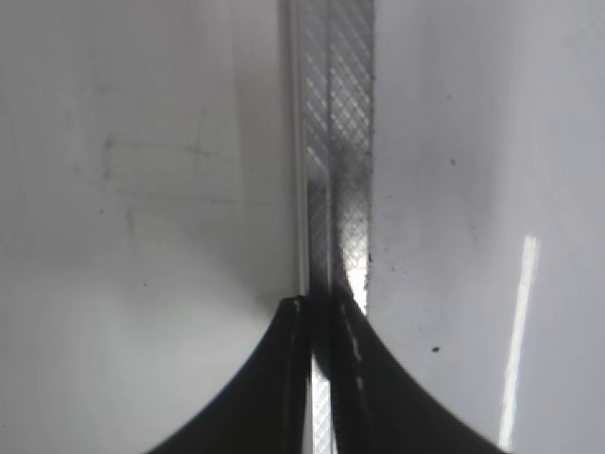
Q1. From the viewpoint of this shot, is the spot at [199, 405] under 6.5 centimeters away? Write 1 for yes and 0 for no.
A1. 0

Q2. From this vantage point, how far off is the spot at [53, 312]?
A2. 11.6 centimeters

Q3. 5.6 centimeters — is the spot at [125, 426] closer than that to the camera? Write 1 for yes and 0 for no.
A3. 0

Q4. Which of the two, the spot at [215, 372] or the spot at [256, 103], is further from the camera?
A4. The spot at [215, 372]

